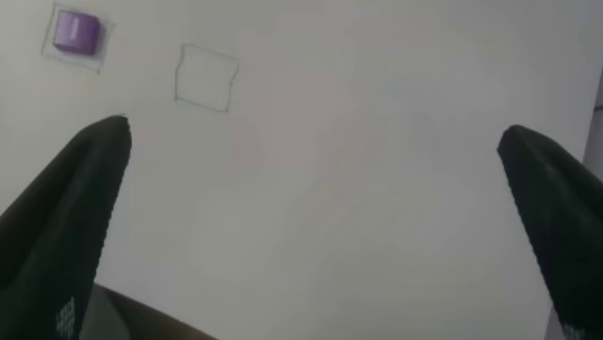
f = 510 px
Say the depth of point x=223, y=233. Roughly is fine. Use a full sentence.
Point x=223, y=233 sits 43 centimeters from the camera.
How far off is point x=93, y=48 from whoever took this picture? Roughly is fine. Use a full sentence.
The distance between the lens and point x=93, y=48 is 40 centimeters.
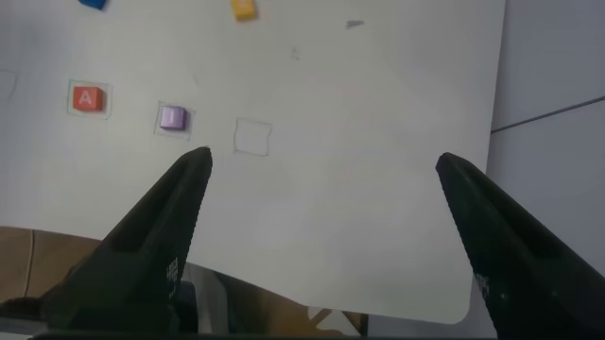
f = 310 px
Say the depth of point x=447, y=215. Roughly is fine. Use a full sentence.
Point x=447, y=215 sits 46 centimeters from the camera.
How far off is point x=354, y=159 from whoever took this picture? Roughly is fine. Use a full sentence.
The distance between the lens and point x=354, y=159 is 45 centimeters.
